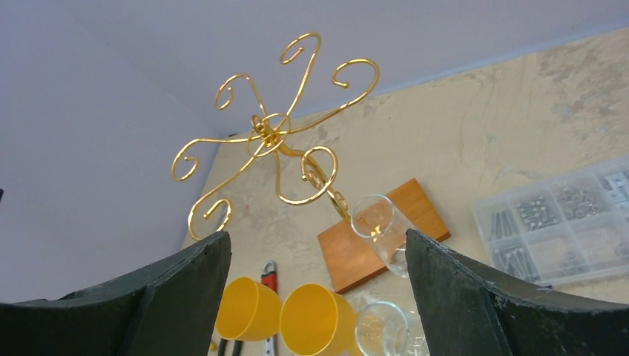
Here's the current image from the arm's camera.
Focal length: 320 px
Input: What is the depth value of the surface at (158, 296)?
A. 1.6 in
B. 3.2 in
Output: B. 3.2 in
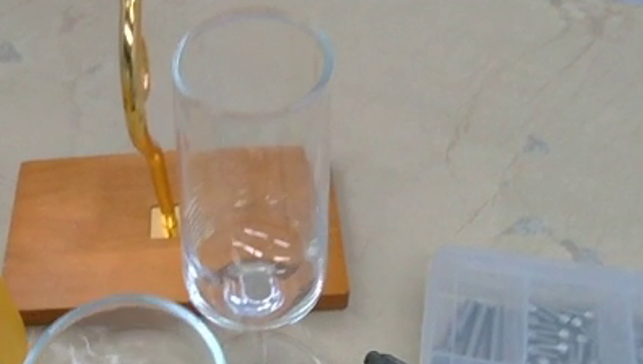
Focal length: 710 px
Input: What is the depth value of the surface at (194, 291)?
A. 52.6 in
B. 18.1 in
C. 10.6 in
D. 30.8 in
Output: C. 10.6 in
